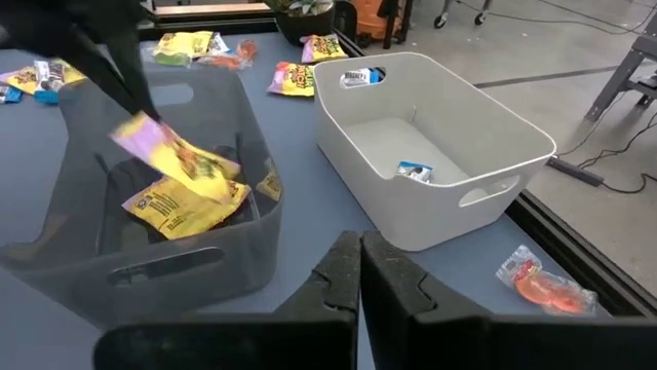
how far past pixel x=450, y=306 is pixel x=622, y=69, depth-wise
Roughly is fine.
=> 1868 mm
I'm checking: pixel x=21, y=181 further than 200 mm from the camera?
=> Yes
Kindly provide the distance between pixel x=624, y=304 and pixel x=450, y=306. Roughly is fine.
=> 259 mm
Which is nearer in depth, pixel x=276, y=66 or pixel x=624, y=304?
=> Pixel x=624, y=304
